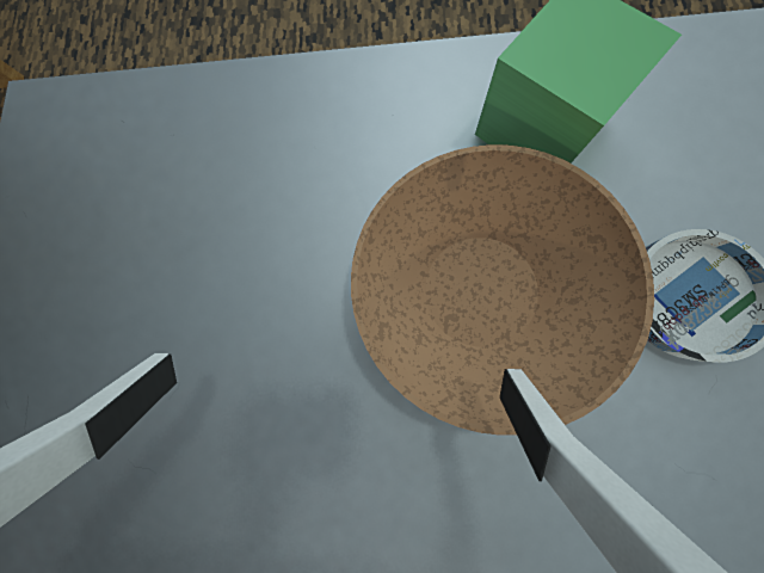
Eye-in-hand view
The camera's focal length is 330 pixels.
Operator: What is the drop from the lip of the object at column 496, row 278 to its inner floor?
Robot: 25 mm.
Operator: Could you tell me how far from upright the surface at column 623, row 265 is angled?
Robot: 36°.
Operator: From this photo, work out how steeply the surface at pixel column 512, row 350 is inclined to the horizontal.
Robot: 37°.
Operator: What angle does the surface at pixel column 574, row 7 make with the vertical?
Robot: 90°.
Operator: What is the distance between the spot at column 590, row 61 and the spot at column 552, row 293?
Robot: 80 mm.
